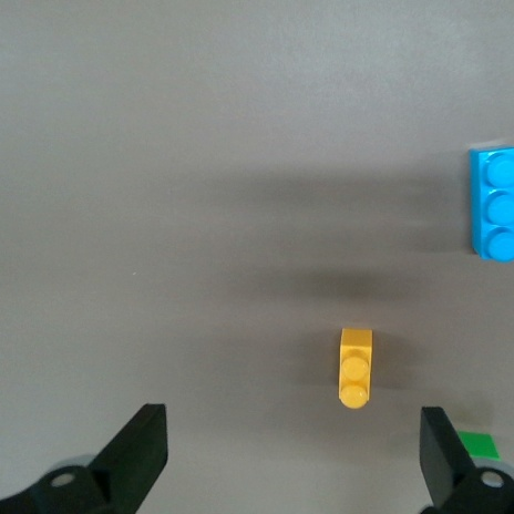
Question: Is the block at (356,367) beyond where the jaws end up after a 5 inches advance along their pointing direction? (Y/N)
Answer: Y.

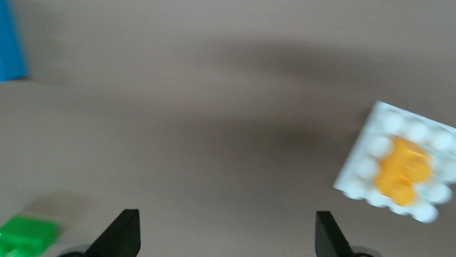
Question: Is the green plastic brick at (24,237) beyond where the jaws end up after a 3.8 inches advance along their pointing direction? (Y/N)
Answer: Y.

